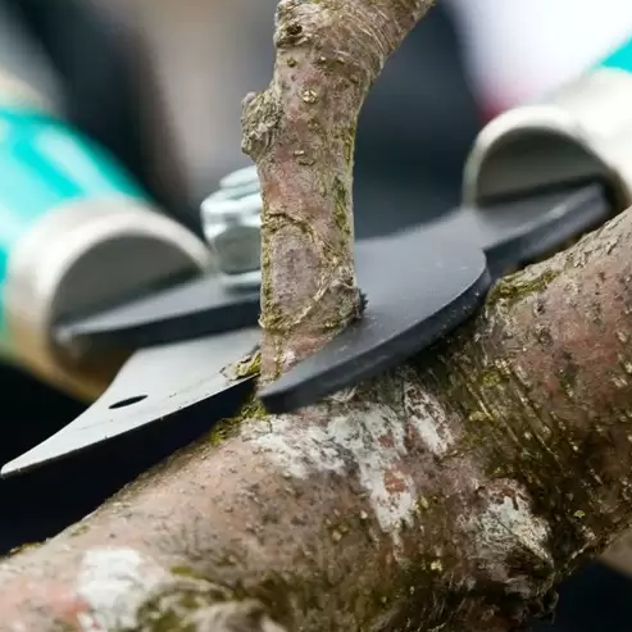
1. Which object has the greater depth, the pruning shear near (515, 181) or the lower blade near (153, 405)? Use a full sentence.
When the pruning shear near (515, 181) and the lower blade near (153, 405) are compared by camera distance, the farther is the pruning shear.
